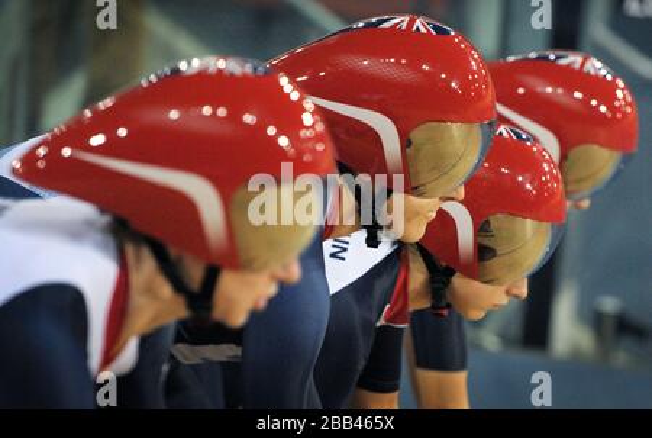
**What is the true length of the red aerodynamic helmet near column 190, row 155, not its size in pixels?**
1.1 ft

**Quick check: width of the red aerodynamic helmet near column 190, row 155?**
0.6 ft

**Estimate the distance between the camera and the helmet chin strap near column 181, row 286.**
7.1 ft

